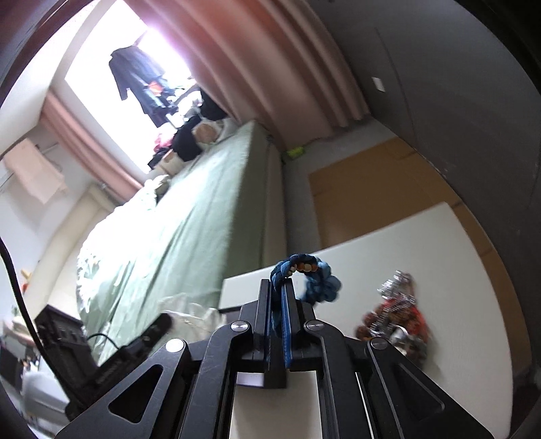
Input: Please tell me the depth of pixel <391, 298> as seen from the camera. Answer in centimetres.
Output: About 21.2 centimetres.
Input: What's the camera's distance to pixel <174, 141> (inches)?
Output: About 62.9 inches.
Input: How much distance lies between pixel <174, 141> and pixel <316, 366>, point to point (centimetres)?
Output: About 198.1 centimetres.
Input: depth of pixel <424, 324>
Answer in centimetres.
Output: About 17.1 centimetres.
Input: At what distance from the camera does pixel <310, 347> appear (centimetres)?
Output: About 6.9 centimetres.
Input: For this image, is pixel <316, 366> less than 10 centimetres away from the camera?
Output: Yes.
